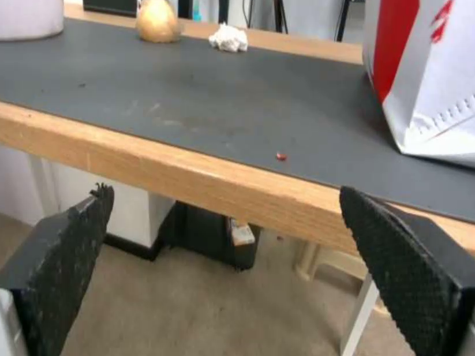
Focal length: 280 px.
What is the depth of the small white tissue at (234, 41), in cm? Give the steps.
Actual size ≈ 6.1 cm
Endpoints: (215, 33), (247, 46)
Size in the image = sqrt((247 - 215)^2 + (46 - 33)^2) = 35 px
Distance = focal length * actual size / size in the image = 280 * 6.1 / 35 = 48.8 cm
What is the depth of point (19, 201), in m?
1.32
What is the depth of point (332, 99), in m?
0.34
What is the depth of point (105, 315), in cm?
103.7
